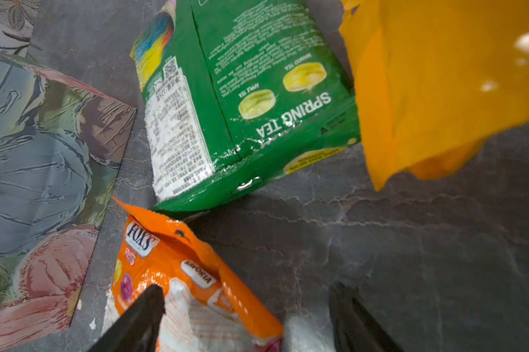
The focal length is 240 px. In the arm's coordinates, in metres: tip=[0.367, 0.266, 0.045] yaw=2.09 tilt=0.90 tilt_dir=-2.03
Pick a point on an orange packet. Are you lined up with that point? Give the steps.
Orange packet: pixel (189, 289)
Where the gripper would land if lowered vertically: (248, 295)
Gap right in the picture ≈ -0.026 m
Gap up in the picture ≈ 0.000 m
Picture right, in the arm's axes = (cos(yaw), sin(yaw)) = (cos(2.09), sin(2.09)) = (-0.496, 0.868)
Picture up, in the arm's axes = (-sin(yaw), cos(yaw)) = (-0.868, -0.496)
Move = gap right * picture right + gap up * picture up = -0.026 * (-0.496, 0.868) + 0.000 * (-0.868, -0.496) = (0.013, -0.023) m
New position = tip + move = (0.367, 0.266) + (0.013, -0.023) = (0.380, 0.243) m
Distance to move = sqrt(0.013^2 + (-0.023)^2) = 0.026 m
Lined up (within 0.02 m)? 0.026 >= 0.02, so no
